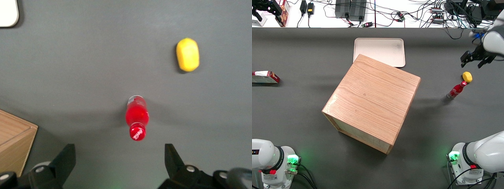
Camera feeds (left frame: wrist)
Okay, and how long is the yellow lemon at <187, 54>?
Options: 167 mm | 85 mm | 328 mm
85 mm
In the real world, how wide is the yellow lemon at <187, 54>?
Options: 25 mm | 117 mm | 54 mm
54 mm
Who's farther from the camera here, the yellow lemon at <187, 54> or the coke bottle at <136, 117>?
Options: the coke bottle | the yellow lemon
the yellow lemon
